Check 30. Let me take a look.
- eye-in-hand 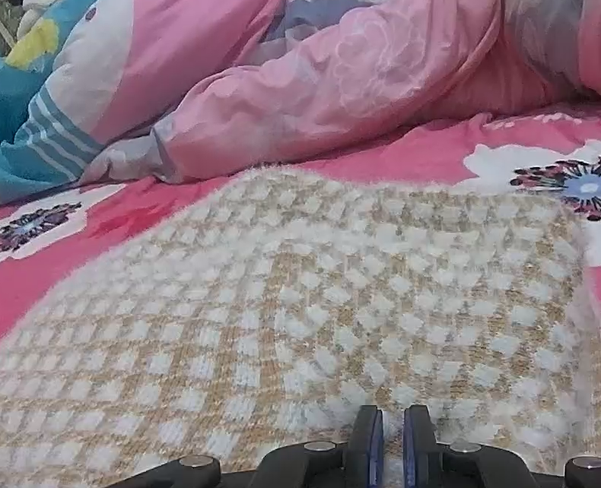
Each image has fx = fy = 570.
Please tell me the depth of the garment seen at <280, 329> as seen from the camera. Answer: 14.1 cm
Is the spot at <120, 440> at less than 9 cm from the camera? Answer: nope
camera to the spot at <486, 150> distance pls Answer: 48.3 cm
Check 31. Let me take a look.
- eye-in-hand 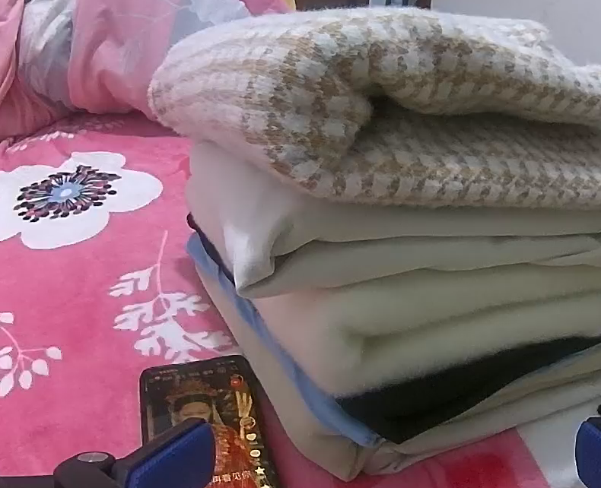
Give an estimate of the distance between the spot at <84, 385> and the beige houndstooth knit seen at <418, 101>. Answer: 27.5 cm
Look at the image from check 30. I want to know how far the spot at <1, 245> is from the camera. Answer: 57.0 cm
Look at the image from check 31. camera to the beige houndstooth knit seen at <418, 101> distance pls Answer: 20.7 cm
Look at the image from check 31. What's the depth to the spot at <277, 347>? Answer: 30.0 cm
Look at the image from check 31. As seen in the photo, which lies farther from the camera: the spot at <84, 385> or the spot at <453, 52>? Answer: the spot at <84, 385>
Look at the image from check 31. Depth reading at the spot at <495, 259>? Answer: 24.6 cm
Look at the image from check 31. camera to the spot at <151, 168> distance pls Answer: 67.0 cm
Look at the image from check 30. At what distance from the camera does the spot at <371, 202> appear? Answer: 18.5 cm
